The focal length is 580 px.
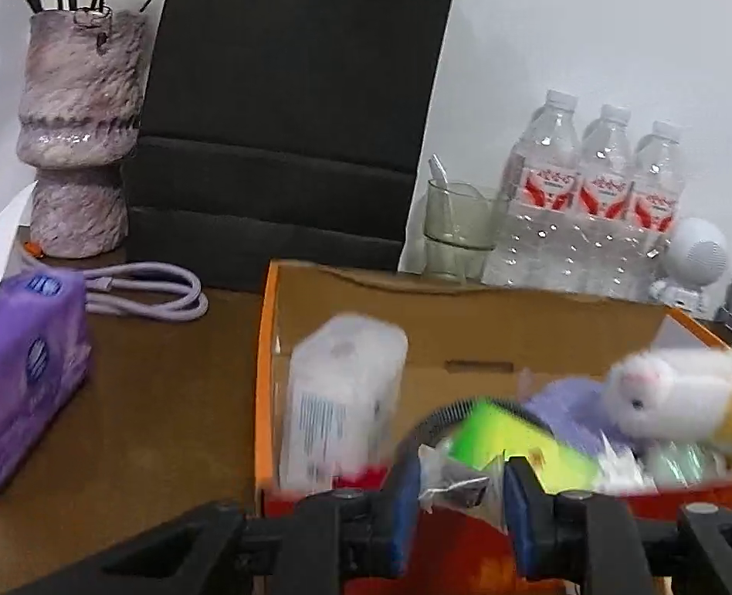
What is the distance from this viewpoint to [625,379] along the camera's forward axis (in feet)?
0.940

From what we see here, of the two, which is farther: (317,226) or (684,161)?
(684,161)

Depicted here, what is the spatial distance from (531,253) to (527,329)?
0.602 feet

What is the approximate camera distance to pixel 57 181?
49.8 centimetres

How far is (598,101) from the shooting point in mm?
572

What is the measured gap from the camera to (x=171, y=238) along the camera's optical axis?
1.645 feet

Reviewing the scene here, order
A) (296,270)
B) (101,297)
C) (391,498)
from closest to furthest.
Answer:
(391,498) → (296,270) → (101,297)

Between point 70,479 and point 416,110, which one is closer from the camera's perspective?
point 70,479

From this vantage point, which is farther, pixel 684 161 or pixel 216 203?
pixel 684 161

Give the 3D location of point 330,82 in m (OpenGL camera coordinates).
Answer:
(-0.035, 0.182, -0.468)

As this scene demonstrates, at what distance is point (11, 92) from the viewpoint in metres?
0.568

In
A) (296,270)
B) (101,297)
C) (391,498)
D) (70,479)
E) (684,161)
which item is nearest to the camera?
(391,498)

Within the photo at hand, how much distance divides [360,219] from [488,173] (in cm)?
18.3

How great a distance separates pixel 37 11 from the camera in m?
0.436

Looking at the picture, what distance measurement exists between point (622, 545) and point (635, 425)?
0.240m

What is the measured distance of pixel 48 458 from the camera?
274 millimetres

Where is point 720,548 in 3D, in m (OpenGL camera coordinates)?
(0.052, -0.038, -0.069)

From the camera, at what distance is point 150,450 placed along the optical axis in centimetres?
29.8

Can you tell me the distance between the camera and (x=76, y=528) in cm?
23.5

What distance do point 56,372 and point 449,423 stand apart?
0.744 feet

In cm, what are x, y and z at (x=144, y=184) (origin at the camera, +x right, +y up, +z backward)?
(-20.1, 10.1, -48.7)

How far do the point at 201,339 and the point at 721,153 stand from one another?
606mm

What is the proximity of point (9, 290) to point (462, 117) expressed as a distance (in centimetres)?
46.6
